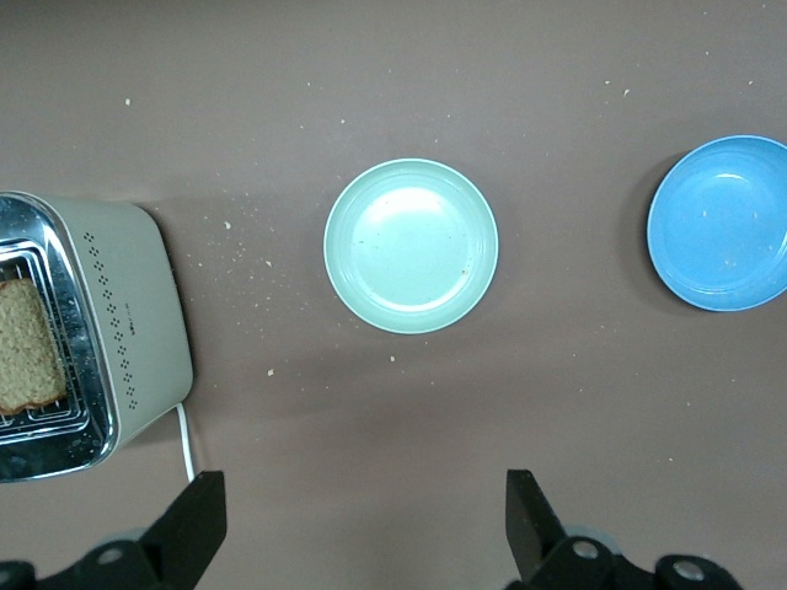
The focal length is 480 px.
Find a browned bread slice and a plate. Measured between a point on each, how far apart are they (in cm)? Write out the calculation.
Browned bread slice: at (31, 369), depth: about 40.4 cm
Plate: at (411, 230), depth: about 55.4 cm
Gap across the image: about 35.8 cm
Depth gap = 55.4 - 40.4 = 15.0 cm
Total distance = sqrt(gap across the image^2 + depth gap^2) = sqrt(35.8^2 + 15.0^2) = 38.8 cm
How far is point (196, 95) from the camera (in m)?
0.540
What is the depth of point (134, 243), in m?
0.488
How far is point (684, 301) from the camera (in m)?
0.565
